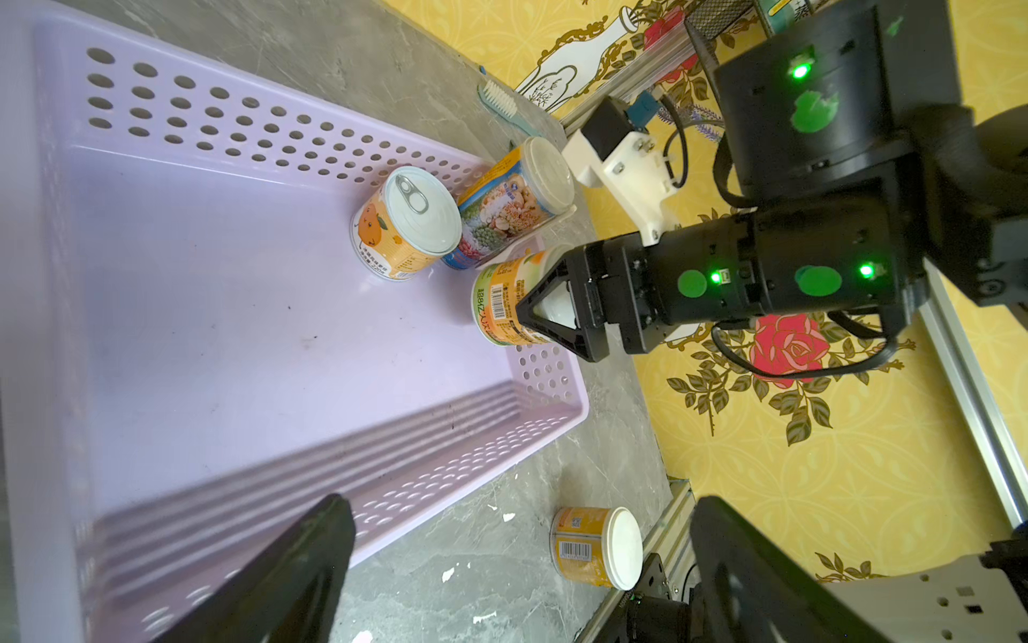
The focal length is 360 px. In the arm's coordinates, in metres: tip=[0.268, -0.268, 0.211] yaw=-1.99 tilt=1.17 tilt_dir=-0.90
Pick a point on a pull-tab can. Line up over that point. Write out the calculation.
Pull-tab can: pixel (405, 223)
Going straight down, the gripper lands at: (270, 515)
Gap right in the image ≈ 0.025 m
Gap up in the image ≈ 0.192 m
Image right, in the arm's axes = (cos(yaw), sin(yaw)) = (cos(-1.99), sin(-1.99)) = (-0.407, -0.913)
Image up, in the arm's axes = (-sin(yaw), cos(yaw)) = (0.913, -0.407)
Move = gap right × image right + gap up × image up = 0.025 × (-0.407, -0.913) + 0.192 × (0.913, -0.407) = (0.165, -0.101) m
Goal = tip + move = (0.268, -0.268) + (0.165, -0.101) = (0.433, -0.369) m
Distance to move = √(0.165² + (-0.101)²) = 0.193 m
Already lined up (within 0.02 m)? 0.193 ≥ 0.02, so no
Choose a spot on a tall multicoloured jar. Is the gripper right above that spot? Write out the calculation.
Tall multicoloured jar: pixel (512, 204)
Going straight down, the gripper lands at: (270, 515)
Gap right in the image ≈ 0.096 m
Gap up in the image ≈ 0.227 m
Image right, in the arm's axes = (cos(yaw), sin(yaw)) = (cos(-1.99), sin(-1.99)) = (-0.407, -0.913)
Image up, in the arm's axes = (-sin(yaw), cos(yaw)) = (0.913, -0.407)
Move = gap right × image right + gap up × image up = 0.096 × (-0.407, -0.913) + 0.227 × (0.913, -0.407) = (0.168, -0.180) m
Goal = tip + move = (0.268, -0.268) + (0.168, -0.180) = (0.436, -0.448) m
Distance to move = √(0.168² + (-0.180)²) = 0.246 m
Lined up (within 0.02 m)? 0.246 ≥ 0.02, so no
